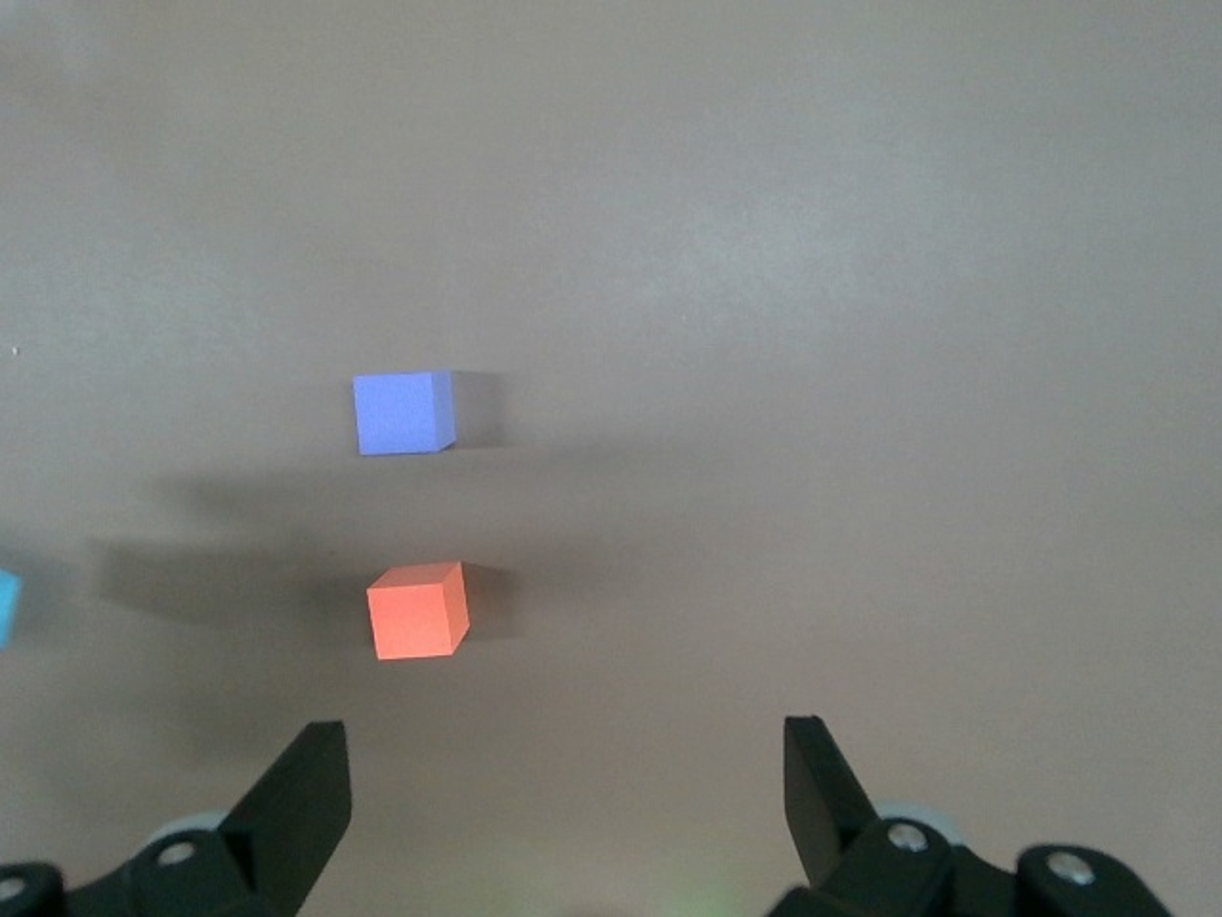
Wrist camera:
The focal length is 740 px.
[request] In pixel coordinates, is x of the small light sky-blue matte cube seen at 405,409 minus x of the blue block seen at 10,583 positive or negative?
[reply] positive
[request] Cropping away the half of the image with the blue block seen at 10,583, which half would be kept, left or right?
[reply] right
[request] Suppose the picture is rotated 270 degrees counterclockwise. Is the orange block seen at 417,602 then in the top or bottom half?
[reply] top
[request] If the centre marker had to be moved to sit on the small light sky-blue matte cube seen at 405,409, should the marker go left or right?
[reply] left
